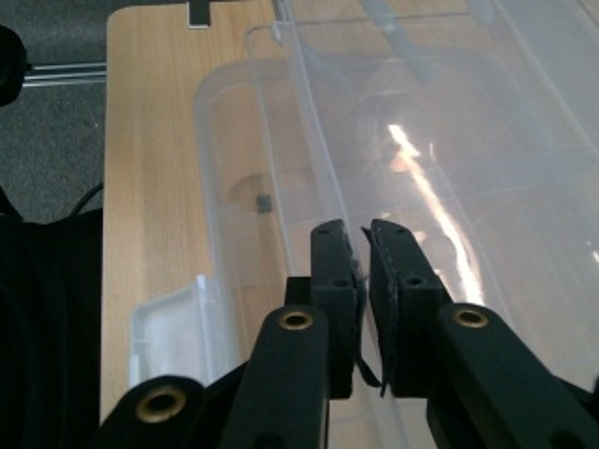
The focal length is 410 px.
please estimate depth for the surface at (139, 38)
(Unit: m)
Looks like 0.403 m.
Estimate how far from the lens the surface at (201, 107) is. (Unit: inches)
It's roughly 9.1 in from the lens.
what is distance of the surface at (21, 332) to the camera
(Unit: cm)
Maybe 26.3 cm.
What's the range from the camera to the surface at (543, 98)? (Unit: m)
Somewhere near 0.231 m.
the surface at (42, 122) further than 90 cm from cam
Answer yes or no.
yes
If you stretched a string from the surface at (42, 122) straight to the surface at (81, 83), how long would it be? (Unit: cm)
Somewhere around 16.6 cm.
